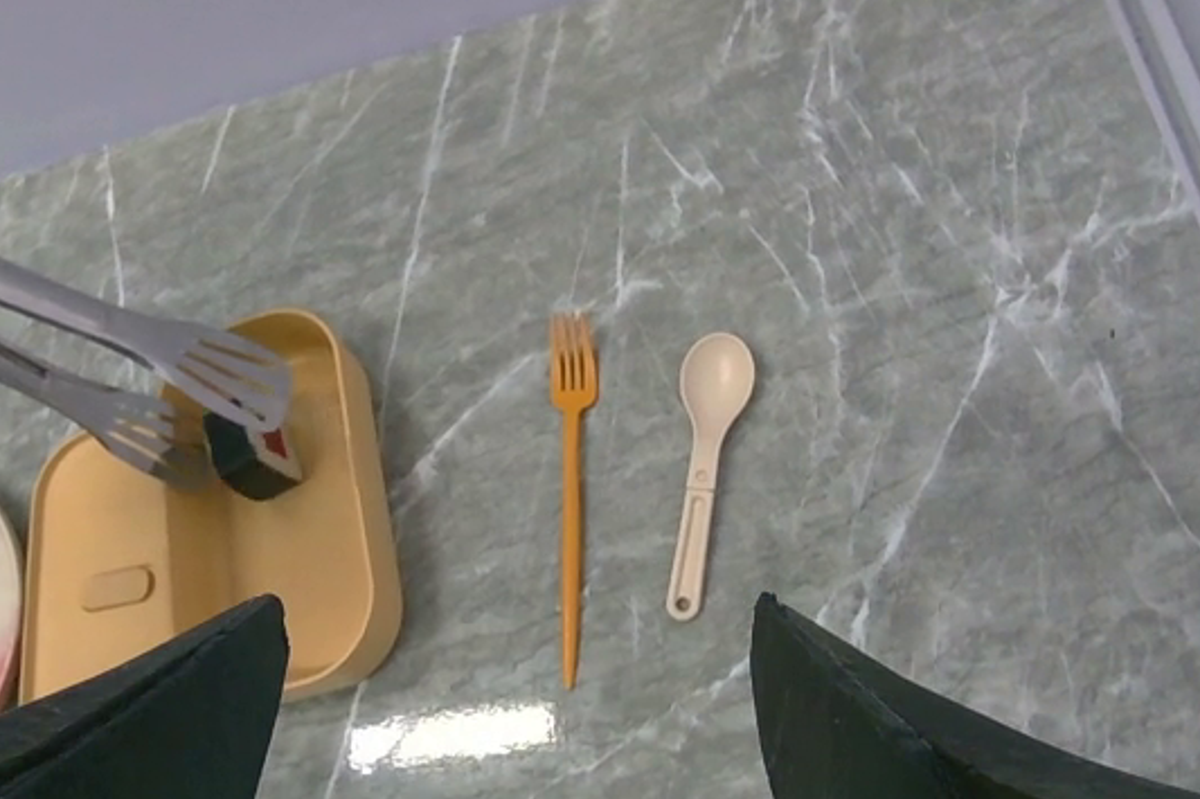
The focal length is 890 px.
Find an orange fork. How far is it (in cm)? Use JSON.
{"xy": [575, 358], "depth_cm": 43.6}
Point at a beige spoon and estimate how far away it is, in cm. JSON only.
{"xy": [719, 374], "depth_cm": 40.8}
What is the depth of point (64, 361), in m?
0.52
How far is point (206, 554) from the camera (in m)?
0.44
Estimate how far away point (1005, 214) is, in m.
0.41
